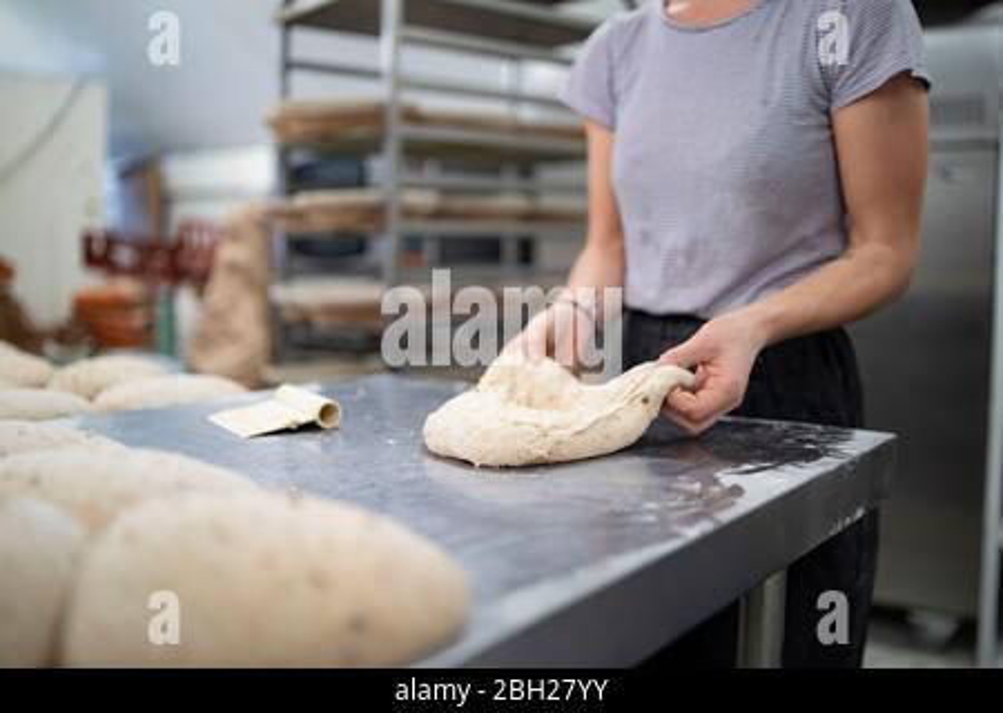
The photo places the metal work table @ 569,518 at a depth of 5 feet.
